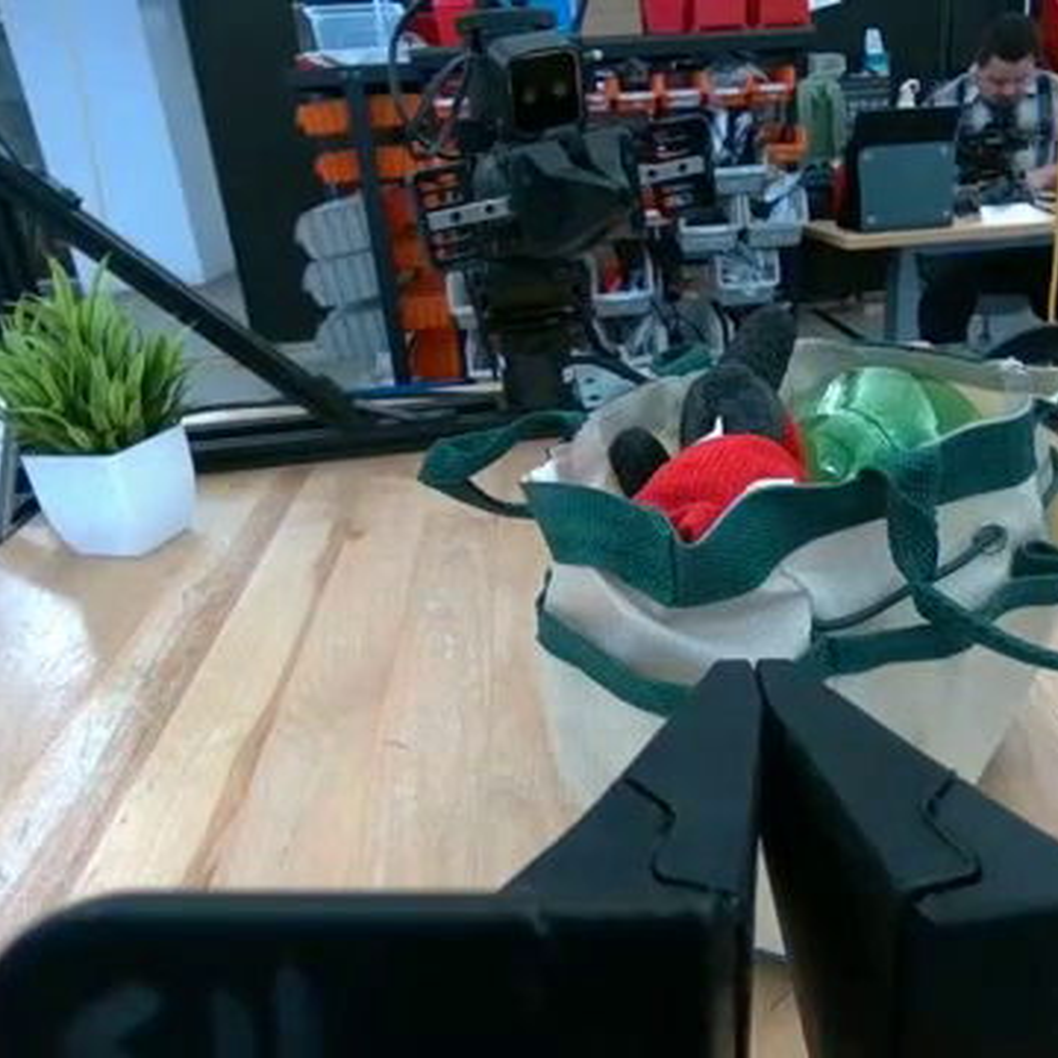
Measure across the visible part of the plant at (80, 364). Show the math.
Actual span ≈ 9.8 cm
Edges: (28, 295), (139, 443)
Apparent span = √((139 - 28)² + (443 - 295)²) = 185 px
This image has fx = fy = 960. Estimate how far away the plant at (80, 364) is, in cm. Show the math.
Distance from the camera = focal length · actual span / apparent span = 960 · 9.8 / 185 = 50.9 cm
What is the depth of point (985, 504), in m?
0.26
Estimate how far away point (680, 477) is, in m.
0.26
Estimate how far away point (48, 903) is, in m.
0.31
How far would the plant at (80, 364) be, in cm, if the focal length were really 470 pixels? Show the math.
Distance from the camera = focal length · actual span / apparent span = 470 · 9.8 / 185 = 24.9 cm
